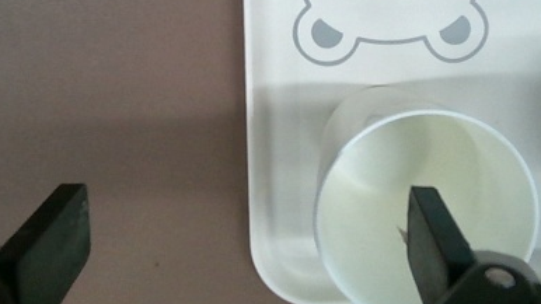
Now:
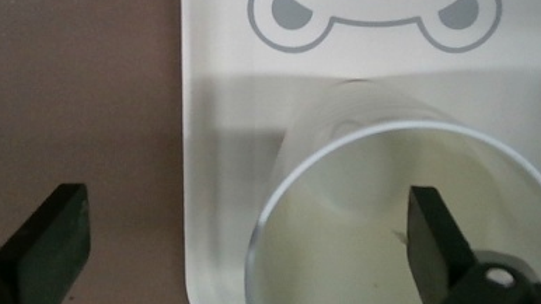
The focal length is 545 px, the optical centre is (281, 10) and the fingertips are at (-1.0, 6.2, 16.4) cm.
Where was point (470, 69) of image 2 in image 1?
[465, 75]
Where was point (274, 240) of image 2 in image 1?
[319, 207]
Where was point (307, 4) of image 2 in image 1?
[338, 28]
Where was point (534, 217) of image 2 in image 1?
[514, 188]
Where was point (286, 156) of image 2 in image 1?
[326, 147]
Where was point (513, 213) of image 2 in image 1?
[498, 184]
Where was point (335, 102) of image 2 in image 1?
[362, 103]
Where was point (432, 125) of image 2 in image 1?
[437, 115]
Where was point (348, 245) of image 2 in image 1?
[375, 215]
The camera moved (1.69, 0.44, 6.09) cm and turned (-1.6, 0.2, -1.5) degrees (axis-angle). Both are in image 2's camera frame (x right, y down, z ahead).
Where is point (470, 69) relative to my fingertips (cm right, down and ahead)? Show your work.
Same point in image 1: (465, 75)
Lens distortion: small
Without the rotation = (465, 75) rotated by (1.6, -0.2, 1.5) degrees = (461, 64)
Disparity in x = 461 - 470 = -9 px, too small to triangulate
Depth by eye ≈ 20.4 cm
Right of the camera = (x - centre x) * depth / focal length = (470 - 281) * 20.4 / 545 = 7.1 cm
Down from the camera = (y - centre y) * depth / focal length = (69 - 10) * 20.4 / 545 = 2.2 cm
From the fingertips = (right, down, depth) - fingertips = (7.1, 2.2, 20.4) - (-1.0, 6.2, 16.4) = (8.1, -4.0, 4.0) cm
Between the fingers? no
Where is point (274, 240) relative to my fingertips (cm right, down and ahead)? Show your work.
Same point in image 1: (319, 207)
Lens distortion: small
Without the rotation = (319, 207) rotated by (1.6, -0.2, 1.5) degrees = (312, 191)
Disparity in y = 191 - 240 = -49 px
Pixels from centre = 191 - 10 = 181 px
Depth = (focal length * move down - pixels from centre * move ahead) / disparity = (545 * 0.44 - 181 * 6.09) / (-49) = (239.8 - 1102.29) / (-49) = -862.49 / (-49) = 17.6 cm
Right of the camera = (x - centre x) * depth / focal length = (274 - 281) * 17.6 / 545 = -0.2 cm
Down from the camera = (y - centre y) * depth / focal length = (240 - 10) * 17.6 / 545 = 7.4 cm
From the fingertips = (right, down, depth) - fingertips = (-0.2, 7.4, 17.6) - (-1.0, 6.2, 16.4) = (0.8, 1.2, 1.2) cm
Between the fingers? maybe
